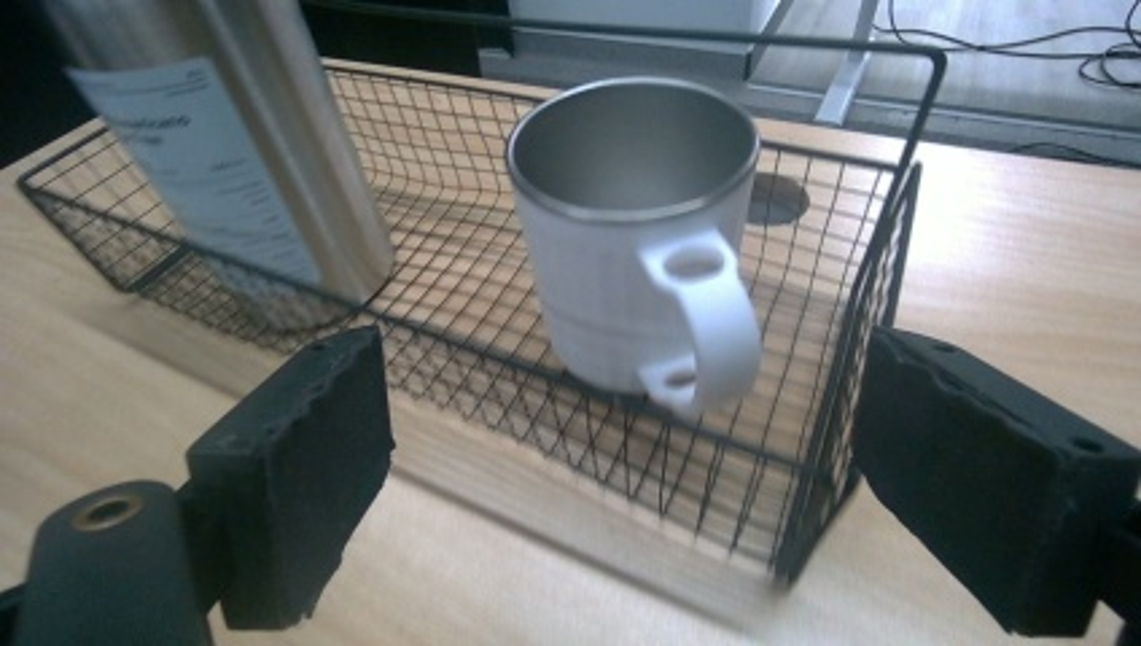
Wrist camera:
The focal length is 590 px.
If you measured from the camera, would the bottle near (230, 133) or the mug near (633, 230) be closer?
the mug
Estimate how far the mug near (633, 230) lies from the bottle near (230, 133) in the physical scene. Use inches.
around 6.4in
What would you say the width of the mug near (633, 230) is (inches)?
around 2.8in
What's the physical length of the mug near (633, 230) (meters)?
around 0.122m
